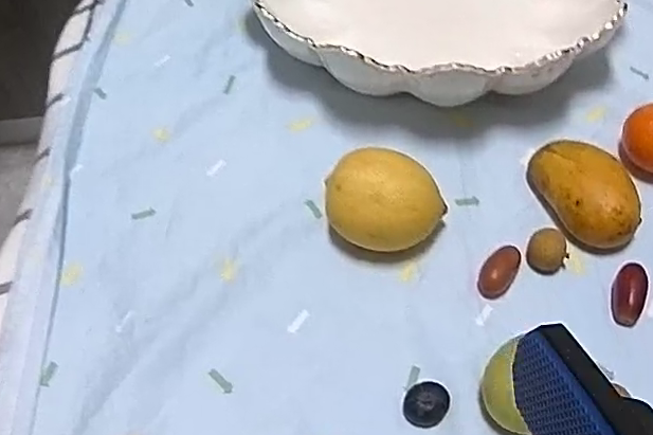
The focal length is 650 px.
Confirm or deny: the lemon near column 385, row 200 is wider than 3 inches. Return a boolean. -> False
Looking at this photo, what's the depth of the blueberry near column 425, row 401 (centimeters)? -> Estimated at 27.7 centimeters.
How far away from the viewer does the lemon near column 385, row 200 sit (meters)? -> Its depth is about 0.317 meters.
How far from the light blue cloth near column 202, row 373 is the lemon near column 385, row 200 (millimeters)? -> I'd say 127 millimeters.
